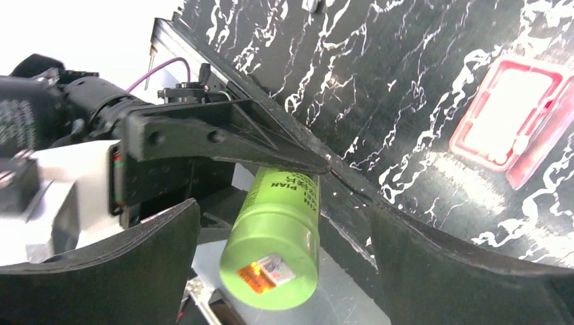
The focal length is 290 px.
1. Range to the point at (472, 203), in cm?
36.0cm
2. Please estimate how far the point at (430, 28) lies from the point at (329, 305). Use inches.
18.2in
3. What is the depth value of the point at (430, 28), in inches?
14.1in
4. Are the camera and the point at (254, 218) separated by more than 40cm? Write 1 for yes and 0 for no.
0
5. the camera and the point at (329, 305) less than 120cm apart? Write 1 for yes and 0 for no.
1
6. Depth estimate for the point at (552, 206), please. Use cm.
31.4cm
